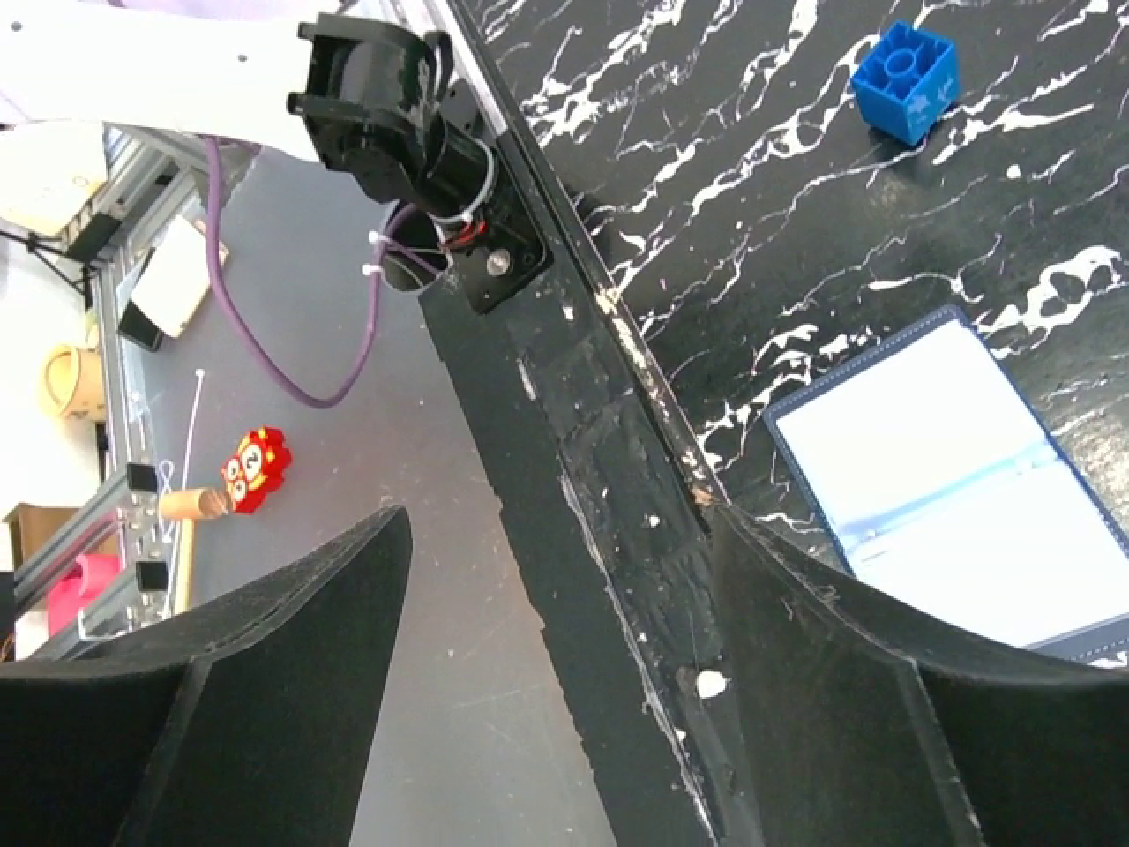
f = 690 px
The camera sees the small blue brick at (907, 80) at a depth of 0.319m.
The real-world width of the small blue brick at (907, 80) is close to 0.045m.
